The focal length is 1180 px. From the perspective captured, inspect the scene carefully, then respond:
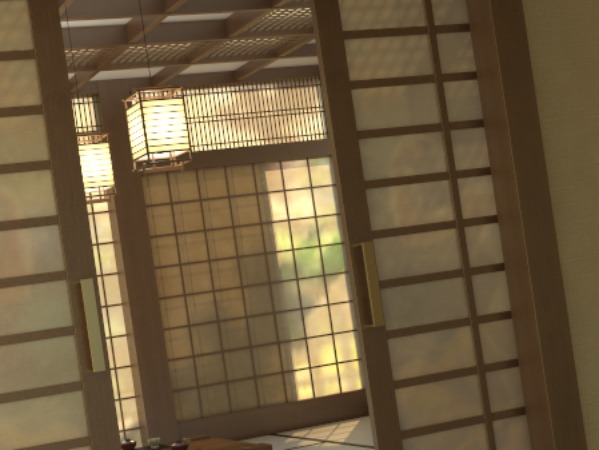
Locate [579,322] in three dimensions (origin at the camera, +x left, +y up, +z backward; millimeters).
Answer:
(-1026, -363, -4483)

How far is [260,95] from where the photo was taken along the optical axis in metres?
10.00

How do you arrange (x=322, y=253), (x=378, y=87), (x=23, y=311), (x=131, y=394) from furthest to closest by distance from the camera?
(x=322, y=253) → (x=131, y=394) → (x=378, y=87) → (x=23, y=311)

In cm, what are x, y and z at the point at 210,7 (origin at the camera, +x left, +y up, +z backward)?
(55, 133, -730)

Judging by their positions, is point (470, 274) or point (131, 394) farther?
point (131, 394)

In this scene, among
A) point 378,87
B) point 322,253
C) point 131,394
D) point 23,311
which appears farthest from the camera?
point 322,253

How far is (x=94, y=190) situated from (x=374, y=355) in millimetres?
2915

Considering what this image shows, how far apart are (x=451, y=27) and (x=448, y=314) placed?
107 cm

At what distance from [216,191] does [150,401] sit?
1813mm

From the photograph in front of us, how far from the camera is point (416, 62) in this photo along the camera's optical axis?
4.45 meters

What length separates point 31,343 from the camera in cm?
369

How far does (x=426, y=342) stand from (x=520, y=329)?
0.36m

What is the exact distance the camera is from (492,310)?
448 centimetres

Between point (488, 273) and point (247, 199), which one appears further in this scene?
point (247, 199)

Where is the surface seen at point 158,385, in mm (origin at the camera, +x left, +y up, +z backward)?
(1111, -1261, -9215)

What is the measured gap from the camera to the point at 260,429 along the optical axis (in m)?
9.62

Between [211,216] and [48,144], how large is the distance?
5.91 m

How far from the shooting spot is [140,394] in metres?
9.18

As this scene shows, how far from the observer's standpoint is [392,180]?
171 inches

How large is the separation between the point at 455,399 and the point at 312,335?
564 centimetres

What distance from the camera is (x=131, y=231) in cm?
926

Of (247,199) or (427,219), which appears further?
(247,199)

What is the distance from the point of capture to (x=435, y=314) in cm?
437
